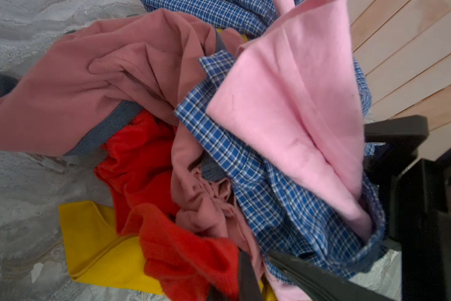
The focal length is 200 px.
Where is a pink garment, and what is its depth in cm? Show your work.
Position in the image: (286, 100)
Endpoints: (228, 130), (361, 112)
Size in pixels = √((361 − 228)² + (130 − 112)²) = 134 px
Real size ≈ 7.5 cm
Distance = focal length × real size ÷ size in pixels = 200 × 7.5 ÷ 134 = 11.2 cm
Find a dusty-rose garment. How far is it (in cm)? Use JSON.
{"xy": [129, 58], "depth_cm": 14.2}
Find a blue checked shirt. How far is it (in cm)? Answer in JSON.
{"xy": [296, 226], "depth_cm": 11.9}
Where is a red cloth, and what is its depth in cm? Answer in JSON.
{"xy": [127, 167], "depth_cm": 16.7}
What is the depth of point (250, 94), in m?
0.11
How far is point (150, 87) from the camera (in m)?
0.15
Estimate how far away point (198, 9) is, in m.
0.23
